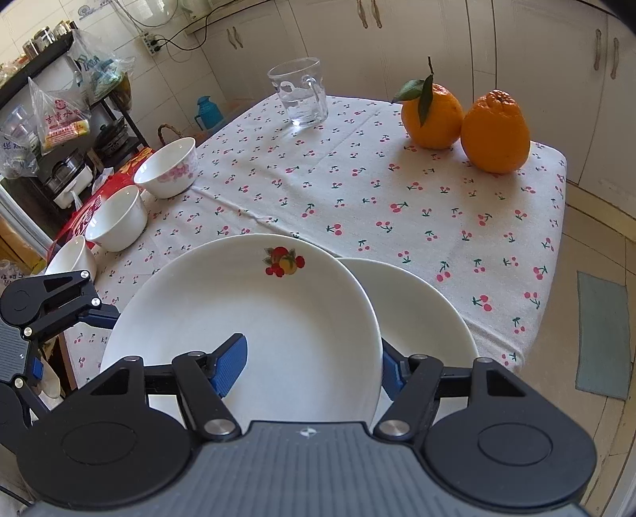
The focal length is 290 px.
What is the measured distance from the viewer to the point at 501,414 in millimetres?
54

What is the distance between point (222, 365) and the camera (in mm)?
104

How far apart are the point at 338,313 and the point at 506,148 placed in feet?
0.81

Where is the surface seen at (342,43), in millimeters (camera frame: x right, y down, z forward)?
(145, -944, 944)

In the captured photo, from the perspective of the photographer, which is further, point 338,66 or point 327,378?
point 338,66

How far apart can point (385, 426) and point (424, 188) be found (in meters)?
0.28

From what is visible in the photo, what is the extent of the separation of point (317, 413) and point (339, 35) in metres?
1.30

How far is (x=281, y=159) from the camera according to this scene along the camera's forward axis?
383 millimetres

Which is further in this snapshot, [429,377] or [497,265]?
[497,265]

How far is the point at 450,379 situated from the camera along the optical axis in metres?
0.08

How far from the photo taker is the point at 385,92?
3.391 feet

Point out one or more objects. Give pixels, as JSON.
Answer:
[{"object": "glass mug", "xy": [300, 92]}]

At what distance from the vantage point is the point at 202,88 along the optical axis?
1.58m

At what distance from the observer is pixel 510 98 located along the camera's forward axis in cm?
20.3

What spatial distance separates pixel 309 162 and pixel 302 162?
0.034 feet

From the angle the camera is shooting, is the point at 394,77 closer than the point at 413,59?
No

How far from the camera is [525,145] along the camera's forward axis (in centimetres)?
21.9

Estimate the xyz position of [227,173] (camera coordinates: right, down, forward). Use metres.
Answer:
(-0.115, -0.144, 0.402)
